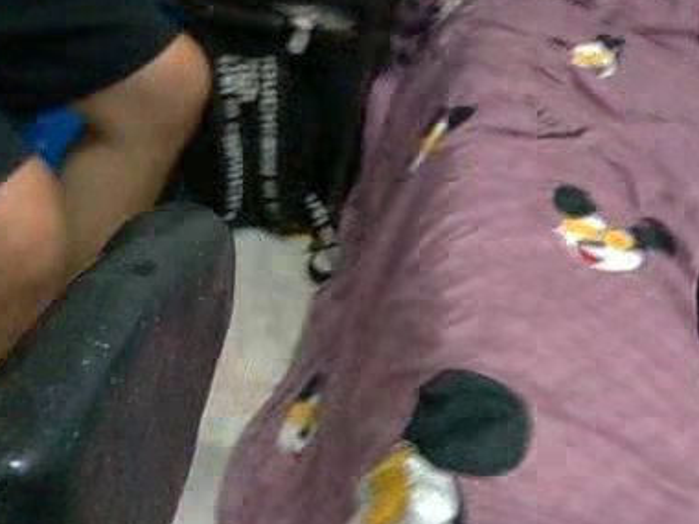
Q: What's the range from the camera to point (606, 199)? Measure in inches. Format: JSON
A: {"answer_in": 31.4}
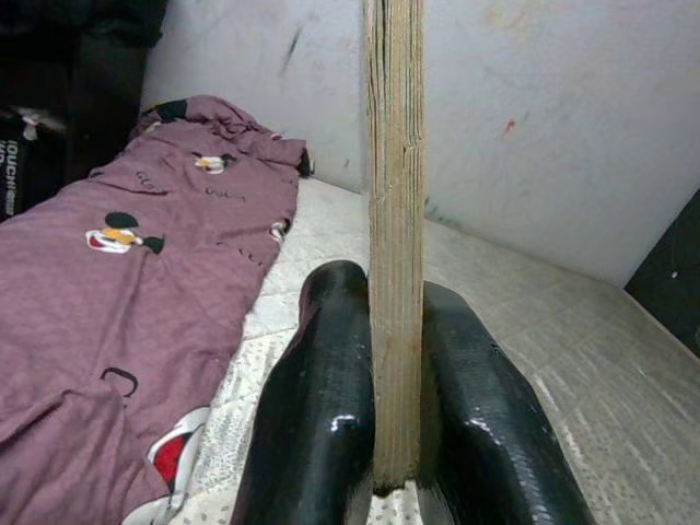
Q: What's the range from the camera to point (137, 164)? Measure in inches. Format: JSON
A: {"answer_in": 39.6}
